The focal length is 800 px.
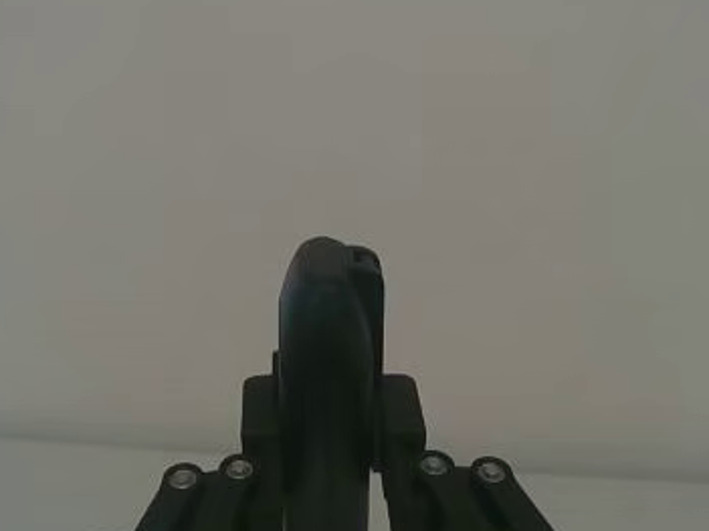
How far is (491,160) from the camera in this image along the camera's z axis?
532mm

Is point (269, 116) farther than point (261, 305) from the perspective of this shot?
No

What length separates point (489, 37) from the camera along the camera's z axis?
1.646ft

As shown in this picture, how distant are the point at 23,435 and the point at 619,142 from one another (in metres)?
0.619

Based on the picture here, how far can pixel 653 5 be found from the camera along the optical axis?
1.537 feet

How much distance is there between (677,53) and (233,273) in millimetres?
351

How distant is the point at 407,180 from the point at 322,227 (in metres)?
0.075

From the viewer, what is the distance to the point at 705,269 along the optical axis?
20.37 inches

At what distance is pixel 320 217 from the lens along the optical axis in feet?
1.923

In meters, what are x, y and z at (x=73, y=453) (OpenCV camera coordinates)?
(-0.252, 0.168, 0.700)

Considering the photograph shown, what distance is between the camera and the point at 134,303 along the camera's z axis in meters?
0.671

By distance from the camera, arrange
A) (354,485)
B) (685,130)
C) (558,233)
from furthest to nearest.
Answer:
(558,233) → (685,130) → (354,485)

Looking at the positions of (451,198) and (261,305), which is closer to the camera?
(451,198)

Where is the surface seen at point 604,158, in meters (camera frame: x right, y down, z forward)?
(0.157, -0.068, 0.510)

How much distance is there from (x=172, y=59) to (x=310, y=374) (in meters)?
0.472

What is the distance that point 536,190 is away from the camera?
0.531 meters

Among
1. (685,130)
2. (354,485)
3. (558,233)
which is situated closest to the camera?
(354,485)

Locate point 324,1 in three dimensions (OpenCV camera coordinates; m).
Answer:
(-0.021, -0.178, 0.524)

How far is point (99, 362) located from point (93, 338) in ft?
0.080

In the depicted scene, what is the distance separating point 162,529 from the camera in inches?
5.25

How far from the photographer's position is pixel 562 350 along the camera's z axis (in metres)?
0.568

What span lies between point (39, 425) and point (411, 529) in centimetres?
69.7
